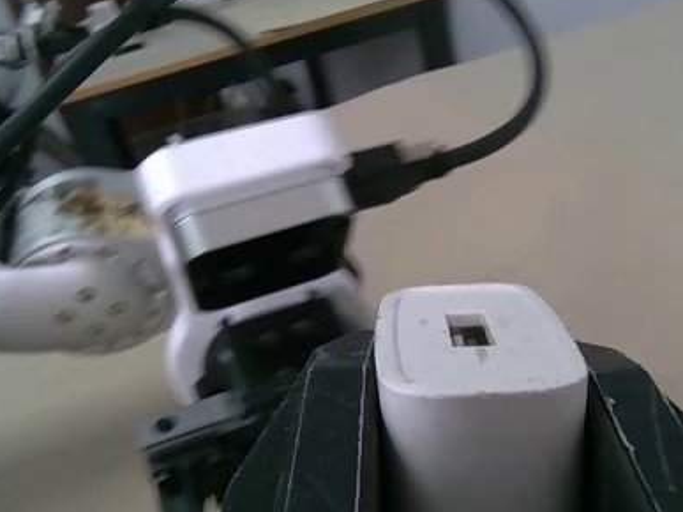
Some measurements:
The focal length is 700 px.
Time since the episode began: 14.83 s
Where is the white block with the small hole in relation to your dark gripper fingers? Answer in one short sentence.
The white block is between the dark gripper fingers.
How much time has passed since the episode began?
14.83 s
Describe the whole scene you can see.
A white block with rounded corners and a small opening in its top is in front of you, between dark gripper fingers. Beyond it is a blurry white and black robot arm with a black cable plugged into it, over a plain beige surface. A table with a wood-coloured edge and some clutter is in the background.
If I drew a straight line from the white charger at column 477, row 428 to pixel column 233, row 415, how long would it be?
Estimated: 12.8 cm.
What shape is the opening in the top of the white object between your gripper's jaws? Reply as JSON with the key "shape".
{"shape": "square"}
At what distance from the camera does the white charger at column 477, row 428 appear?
The depth is 6.7 cm.
